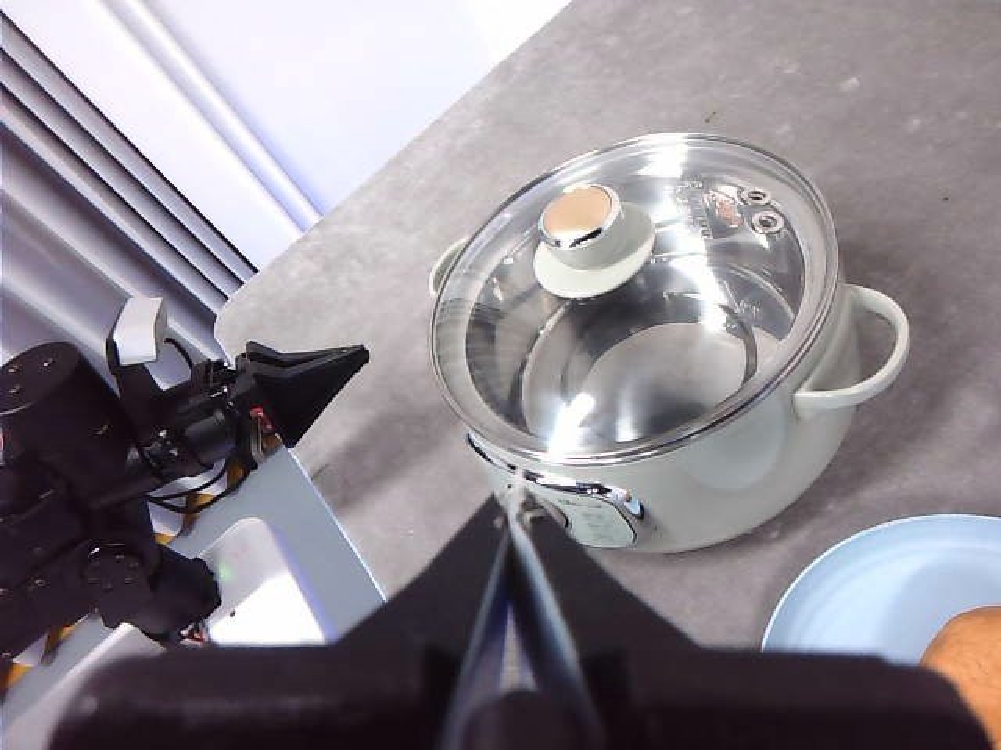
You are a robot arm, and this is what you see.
1. Give me the direct distance from the steamer at (688, 469) to the potato at (970, 658).
about 14.2 cm
2. Could you tell me the width of the steamer?
about 22.7 cm
3. Please tell me the depth of the plate as seen from the camera.
about 38.0 cm
